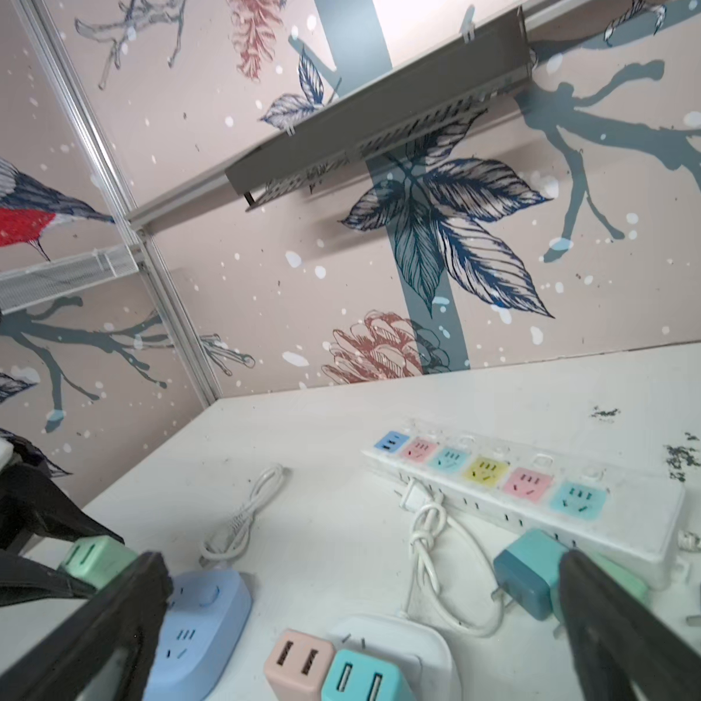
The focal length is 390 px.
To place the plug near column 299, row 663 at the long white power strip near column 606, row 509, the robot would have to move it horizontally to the right in the image.
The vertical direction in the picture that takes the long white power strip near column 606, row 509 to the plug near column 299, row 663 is down.
